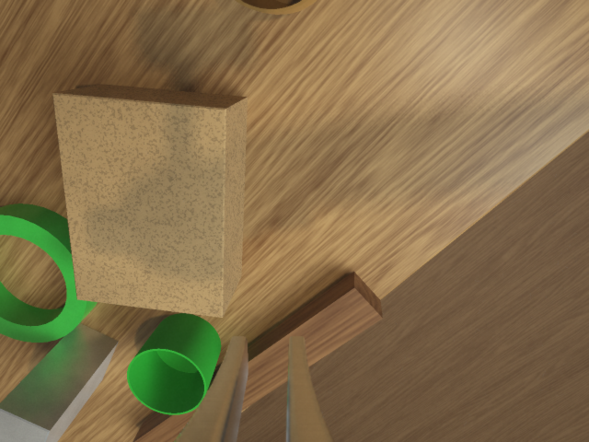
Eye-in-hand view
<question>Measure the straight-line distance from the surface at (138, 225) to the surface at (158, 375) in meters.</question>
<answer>0.149</answer>
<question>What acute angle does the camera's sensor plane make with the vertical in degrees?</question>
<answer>68</answer>
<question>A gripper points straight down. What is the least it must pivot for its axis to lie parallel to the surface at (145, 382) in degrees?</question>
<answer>2</answer>
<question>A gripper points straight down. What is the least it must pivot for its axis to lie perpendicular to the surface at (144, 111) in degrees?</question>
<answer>0</answer>
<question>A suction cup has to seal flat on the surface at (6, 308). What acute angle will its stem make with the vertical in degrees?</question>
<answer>90</answer>
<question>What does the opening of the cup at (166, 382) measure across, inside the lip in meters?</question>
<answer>0.055</answer>
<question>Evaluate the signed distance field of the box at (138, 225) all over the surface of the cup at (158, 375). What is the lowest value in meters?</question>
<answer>0.037</answer>
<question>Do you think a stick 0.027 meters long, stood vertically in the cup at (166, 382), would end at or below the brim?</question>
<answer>Yes.</answer>
